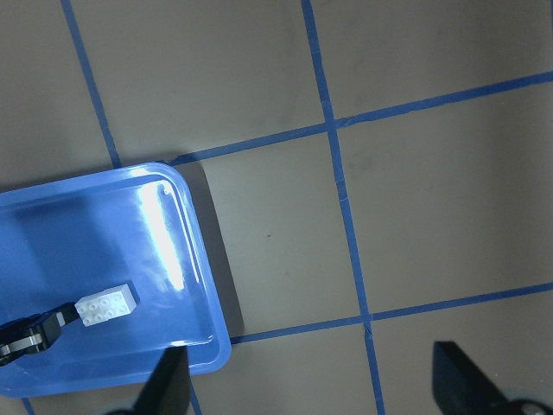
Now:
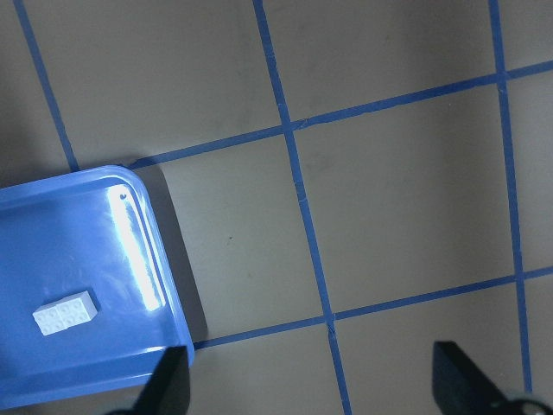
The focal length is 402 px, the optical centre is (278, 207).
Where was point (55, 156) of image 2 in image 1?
[98, 152]
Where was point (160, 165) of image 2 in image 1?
[201, 162]
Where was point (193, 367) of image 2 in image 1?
[229, 361]
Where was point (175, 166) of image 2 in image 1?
[216, 163]
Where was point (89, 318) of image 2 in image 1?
[128, 311]
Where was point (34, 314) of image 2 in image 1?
[77, 305]
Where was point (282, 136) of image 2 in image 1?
[324, 134]
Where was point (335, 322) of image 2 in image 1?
[372, 322]
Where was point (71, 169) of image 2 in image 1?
[113, 165]
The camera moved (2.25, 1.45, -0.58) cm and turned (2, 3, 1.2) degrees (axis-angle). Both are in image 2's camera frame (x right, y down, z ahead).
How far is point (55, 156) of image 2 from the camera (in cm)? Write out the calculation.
In image 1: (98, 152)
Lens distortion: small
With the camera's turn undone = (98, 152) rotated by (-2, -3, -1.2) degrees = (72, 169)
Parallax in x = 72 - 55 = 17 px
Pixels from centre = 72 - 278 = -206 px
Depth = (focal length * move right - pixels from centre * move ahead) / parallax = (402 * 2.25 - (-206) * (-0.58)) / 17 = (904.5 - 119.48) / 17 = 785.02 / 17 = 46.2 cm
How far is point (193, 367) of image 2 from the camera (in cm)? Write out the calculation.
In image 1: (229, 361)
Lens distortion: small
With the camera's turn undone = (229, 361) rotated by (-2, -3, -1.2) degrees = (210, 380)
Parallax in x = 210 - 193 = 17 px
Pixels from centre = 210 - 278 = -68 px
Depth = (focal length * move right - pixels from centre * move ahead) / parallax = (402 * 2.25 - (-68) * (-0.58)) / 17 = (904.5 - 39.44) / 17 = 865.06 / 17 = 50.9 cm
